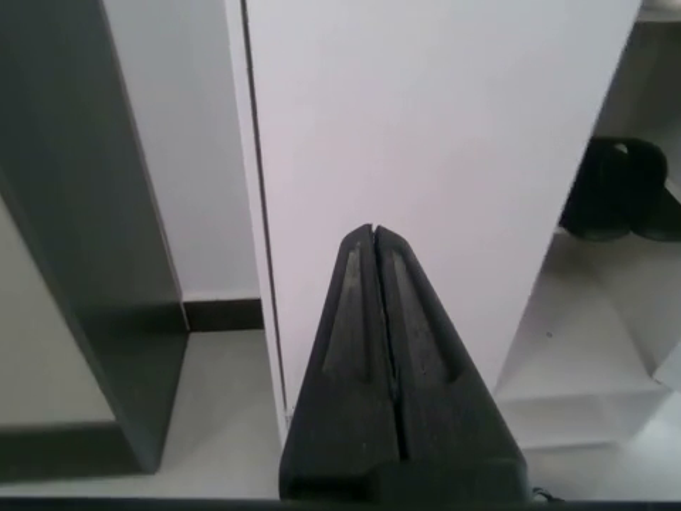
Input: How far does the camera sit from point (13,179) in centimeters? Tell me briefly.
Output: The distance between the lens and point (13,179) is 33.7cm.
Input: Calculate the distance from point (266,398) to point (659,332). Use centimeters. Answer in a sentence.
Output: The actual distance between point (266,398) and point (659,332) is close to 53.1cm.
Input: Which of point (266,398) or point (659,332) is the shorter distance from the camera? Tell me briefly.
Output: Depth-wise, of point (266,398) and point (659,332), the nearer is point (659,332).
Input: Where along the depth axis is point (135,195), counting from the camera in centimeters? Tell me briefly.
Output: The camera's distance to point (135,195) comes out to 57.0cm.
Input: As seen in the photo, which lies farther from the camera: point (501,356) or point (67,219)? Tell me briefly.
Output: For point (501,356) versus point (67,219), the deeper object is point (501,356).
